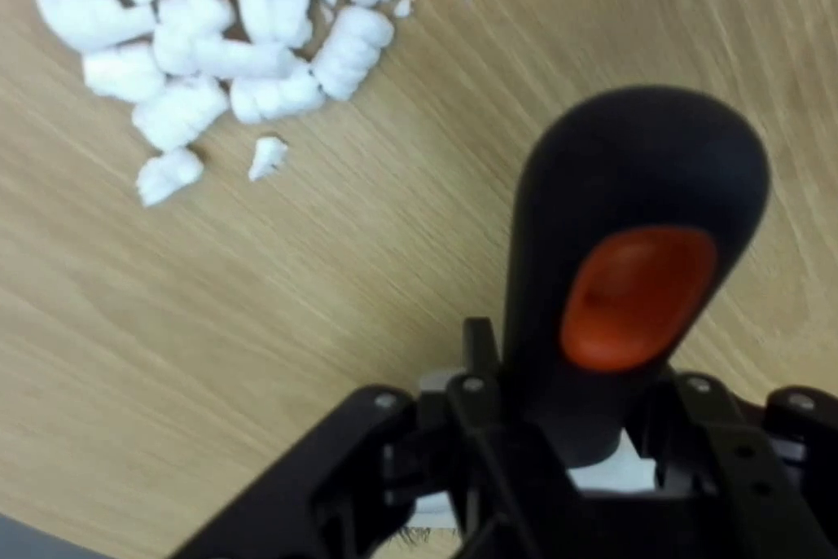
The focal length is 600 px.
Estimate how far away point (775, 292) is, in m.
0.296
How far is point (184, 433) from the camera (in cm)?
30.6
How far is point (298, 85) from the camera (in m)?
0.195
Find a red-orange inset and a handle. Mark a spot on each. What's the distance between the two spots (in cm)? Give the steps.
Red-orange inset: pixel (647, 270), depth ≈ 8.8 cm
Handle: pixel (642, 199), depth ≈ 7.8 cm
Difference in the image plane ≈ 1.0 cm
Depth difference = 8.8 − 7.8 = 1.0 cm
Total distance = √(difference in the image plane² + depth difference²) = √(1.0² + 1.0²) = 1.4 cm
